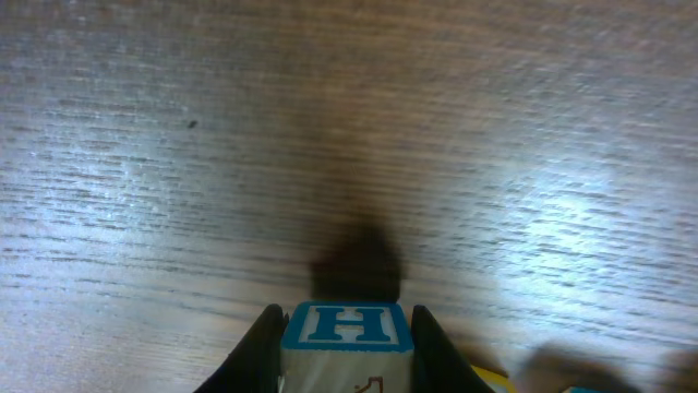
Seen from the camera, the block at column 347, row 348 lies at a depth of 74 mm.
